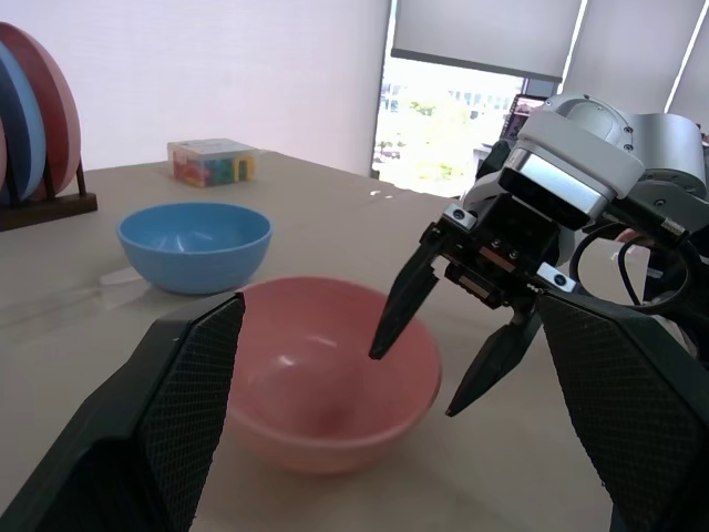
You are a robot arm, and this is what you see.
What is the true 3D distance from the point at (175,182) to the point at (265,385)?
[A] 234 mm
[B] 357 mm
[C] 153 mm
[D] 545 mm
D
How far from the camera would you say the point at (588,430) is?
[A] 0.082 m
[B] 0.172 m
A
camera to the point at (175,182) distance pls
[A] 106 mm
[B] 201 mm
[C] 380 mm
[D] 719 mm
D
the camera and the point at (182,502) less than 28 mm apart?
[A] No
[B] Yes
A
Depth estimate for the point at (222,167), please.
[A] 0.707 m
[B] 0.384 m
A
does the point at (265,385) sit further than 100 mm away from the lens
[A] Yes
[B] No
A
